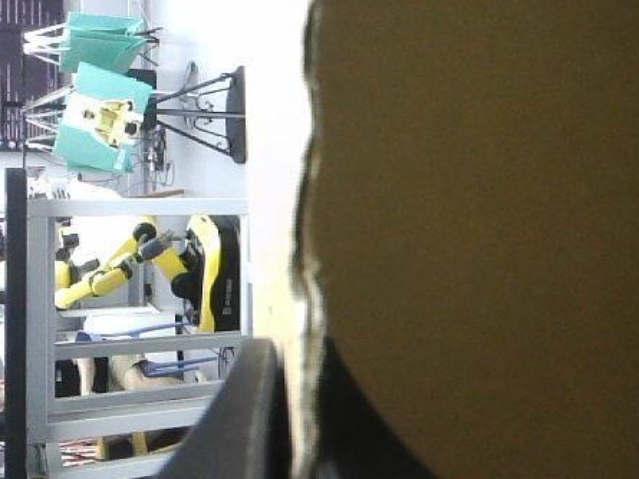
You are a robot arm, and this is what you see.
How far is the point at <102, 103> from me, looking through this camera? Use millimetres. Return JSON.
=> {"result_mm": 3153}
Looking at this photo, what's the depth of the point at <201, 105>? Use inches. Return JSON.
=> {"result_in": 145.4}
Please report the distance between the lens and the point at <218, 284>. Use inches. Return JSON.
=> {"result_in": 131.5}
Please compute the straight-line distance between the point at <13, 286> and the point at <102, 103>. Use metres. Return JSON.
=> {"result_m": 1.507}
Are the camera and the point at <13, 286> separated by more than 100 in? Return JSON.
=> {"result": false}
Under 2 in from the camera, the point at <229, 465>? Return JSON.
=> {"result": false}
